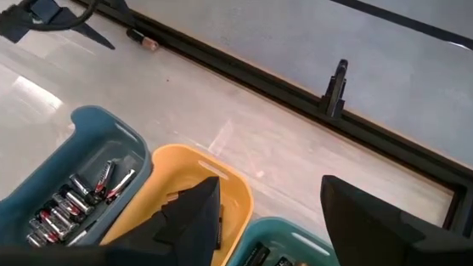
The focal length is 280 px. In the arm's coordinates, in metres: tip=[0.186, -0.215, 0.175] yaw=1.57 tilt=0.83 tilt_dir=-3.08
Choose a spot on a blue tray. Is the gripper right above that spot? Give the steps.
Blue tray: at (104, 140)
Where the gripper would land: (270, 244)
Error right in the image ≈ -0.181 m
Error up in the image ≈ 0.110 m
Image right, in the arm's axes = (cos(yaw), sin(yaw)) = (cos(1.57), sin(1.57)) = (0.001, 1.000)
Image up, in the arm's axes = (-sin(yaw), cos(yaw)) = (-1.000, 0.001)
Move = error right · image right + error up · image up = -0.181 · (0.001, 1.000) + 0.110 · (-1.000, 0.001) = (-0.110, -0.181) m
Target = tip + move = (0.186, -0.215) + (-0.110, -0.181) = (0.076, -0.396) m
Length of the move = √((-0.110)² + (-0.181)²) = 0.212 m
Lined up (within 0.02 m)? 0.212 ≥ 0.02, so no
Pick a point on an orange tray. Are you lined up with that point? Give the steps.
Orange tray: at (183, 166)
Where the gripper would land: (270, 244)
Error right in the image ≈ -0.083 m
Error up in the image ≈ 0.072 m
Image right, in the arm's axes = (cos(yaw), sin(yaw)) = (cos(1.57), sin(1.57)) = (0.001, 1.000)
Image up, in the arm's axes = (-sin(yaw), cos(yaw)) = (-1.000, 0.001)
Move = error right · image right + error up · image up = -0.083 · (0.001, 1.000) + 0.072 · (-1.000, 0.001) = (-0.072, -0.083) m
Target = tip + move = (0.186, -0.215) + (-0.072, -0.083) = (0.114, -0.298) m
Length of the move = √((-0.072)² + (-0.083)²) = 0.110 m
Lined up (within 0.02 m)? 0.110 ≥ 0.02, so no
